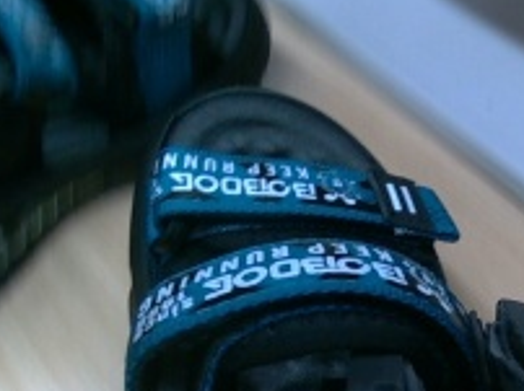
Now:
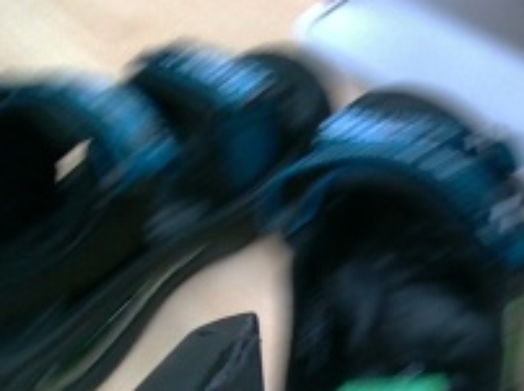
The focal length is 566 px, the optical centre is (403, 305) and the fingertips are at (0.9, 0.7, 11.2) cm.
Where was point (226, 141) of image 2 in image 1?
[143, 52]
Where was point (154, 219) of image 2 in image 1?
[46, 134]
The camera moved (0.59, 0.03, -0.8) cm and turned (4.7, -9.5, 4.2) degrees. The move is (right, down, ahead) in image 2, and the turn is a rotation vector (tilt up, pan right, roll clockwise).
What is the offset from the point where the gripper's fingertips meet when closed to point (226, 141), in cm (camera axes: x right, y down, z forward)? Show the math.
Match in image 1: (143, 52)
Lens distortion: small, but there's too little parallax to triangulate reliably
Depth ≈ 20.6 cm
Right of the camera = (x - centre x) · depth / focal length = (226 - 403) · 20.6 / 566 = -6.4 cm
Down from the camera = (y - centre y) · depth / focal length = (141 - 305) · 20.6 / 566 = -6.0 cm
Offset = (right, down, depth) - fingertips = (-6.4, -6.0, 20.6) - (0.9, 0.7, 11.2) = (-7.3, -6.7, 9.4) cm
Between the fingers? no
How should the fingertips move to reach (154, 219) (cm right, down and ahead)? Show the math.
Match in image 1: (46, 134)
Lens distortion: small
With the camera's turn undone = (46, 134) rotated by (-4.7, 9.5, -4.2) degrees = (162, 216)
Shift in x = 162 - 154 = 8 px, too small to triangulate
Depth ≈ 20.4 cm
Right of the camera = (x - centre x) · depth / focal length = (154 - 403) · 20.4 / 566 = -9.0 cm
Down from the camera = (y - centre y) · depth / focal length = (219 - 305) · 20.4 / 566 = -3.1 cm
Offset = (right, down, depth) - fingertips = (-9.0, -3.1, 20.4) - (0.9, 0.7, 11.2) = (-9.9, -3.8, 9.2) cm
Between the fingers? no
